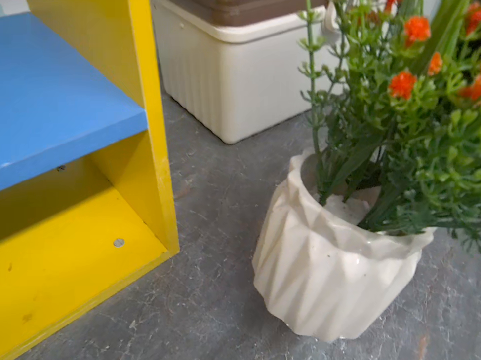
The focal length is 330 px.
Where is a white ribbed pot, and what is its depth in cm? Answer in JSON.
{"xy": [333, 270], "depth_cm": 17.1}
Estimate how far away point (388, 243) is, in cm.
15.9
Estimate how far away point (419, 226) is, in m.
0.151
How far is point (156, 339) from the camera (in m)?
0.261
